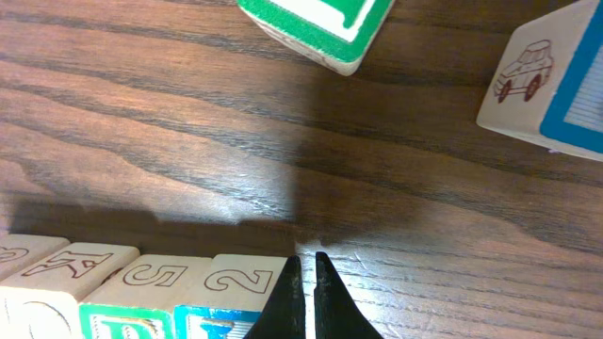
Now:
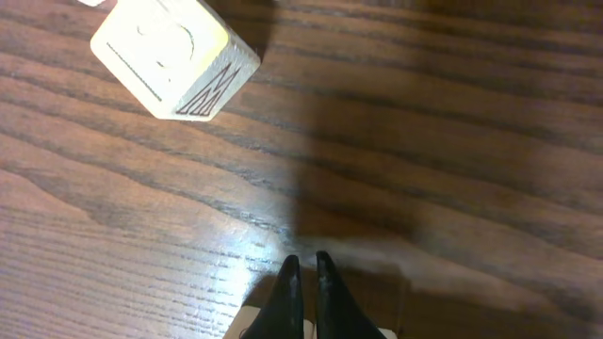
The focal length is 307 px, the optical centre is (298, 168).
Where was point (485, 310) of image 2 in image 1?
[206, 222]
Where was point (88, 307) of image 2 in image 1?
out of view
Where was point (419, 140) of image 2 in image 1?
[118, 60]
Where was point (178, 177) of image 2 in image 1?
out of view
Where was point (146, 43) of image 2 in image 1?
out of view
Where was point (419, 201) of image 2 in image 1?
[131, 121]
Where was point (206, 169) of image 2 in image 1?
out of view
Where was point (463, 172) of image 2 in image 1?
[161, 89]
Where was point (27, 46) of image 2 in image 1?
out of view
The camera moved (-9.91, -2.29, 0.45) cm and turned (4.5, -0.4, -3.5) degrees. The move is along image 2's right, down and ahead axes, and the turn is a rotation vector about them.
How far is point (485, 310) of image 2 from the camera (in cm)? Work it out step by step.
Match in image 1: (206, 222)
Lens distortion: small
Corrected for the turn = (206, 222) rotated by (-4.5, 0.4, 3.5) degrees = (203, 241)
Shift in x = 203 - 485 = -282 px
Pixels from centre = 203 - 298 = -95 px
Depth = (focal length · move right - pixels from centre · move ahead) / shift = (307 · (-9.91) - (-95) · 0.45) / (-282) = (-3042.37 - (-42.75)) / (-282) = -2999.62 / (-282) = 10.6 cm
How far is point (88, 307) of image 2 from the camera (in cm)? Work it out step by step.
Match in image 1: out of view, so can't triangulate
Depth by eye ≈ 13.0 cm
